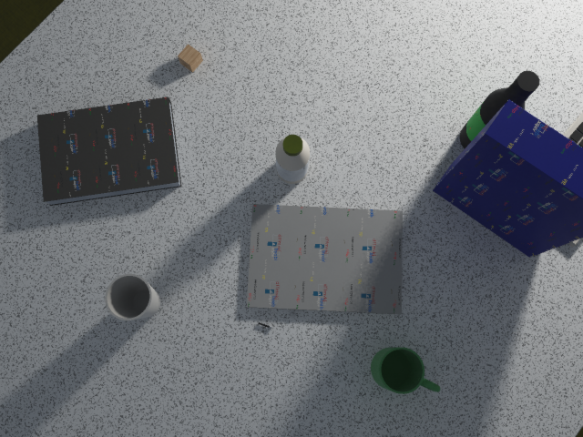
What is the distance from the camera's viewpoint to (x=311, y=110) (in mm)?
1070

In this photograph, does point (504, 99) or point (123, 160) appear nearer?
point (504, 99)

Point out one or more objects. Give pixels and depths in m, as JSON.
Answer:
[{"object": "cube", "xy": [190, 58], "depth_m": 1.057}, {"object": "mug", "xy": [400, 370], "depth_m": 0.977}]

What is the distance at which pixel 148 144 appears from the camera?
1025mm

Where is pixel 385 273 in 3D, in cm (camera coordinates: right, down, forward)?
(15.2, 8.9, 100.2)

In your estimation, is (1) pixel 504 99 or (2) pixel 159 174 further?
(2) pixel 159 174

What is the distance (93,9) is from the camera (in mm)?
1106

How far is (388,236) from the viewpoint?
1.014 m

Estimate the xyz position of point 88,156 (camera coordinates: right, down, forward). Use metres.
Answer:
(-0.332, -0.102, 1.020)

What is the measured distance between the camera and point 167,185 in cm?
102.4

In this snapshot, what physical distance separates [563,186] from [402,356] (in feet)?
1.237

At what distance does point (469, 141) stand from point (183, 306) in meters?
0.539

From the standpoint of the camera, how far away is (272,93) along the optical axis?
3.529ft

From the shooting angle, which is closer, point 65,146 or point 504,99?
point 504,99

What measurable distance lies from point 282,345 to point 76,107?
534 millimetres

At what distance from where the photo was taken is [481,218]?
1.006 m

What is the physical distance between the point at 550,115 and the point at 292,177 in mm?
463

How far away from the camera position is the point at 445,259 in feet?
3.341
